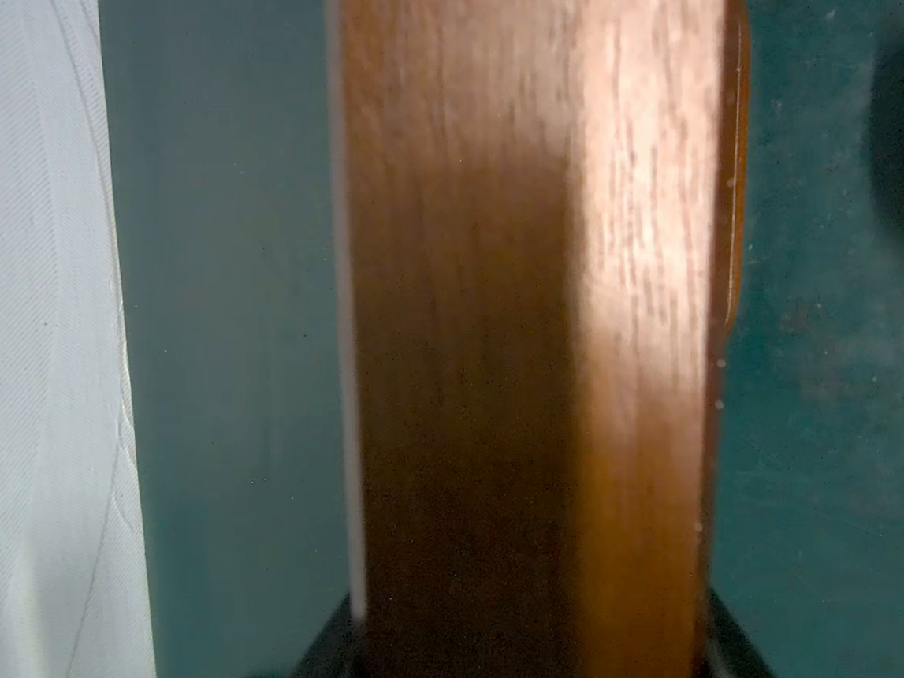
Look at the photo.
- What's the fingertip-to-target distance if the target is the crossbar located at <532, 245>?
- 6.6 centimeters.
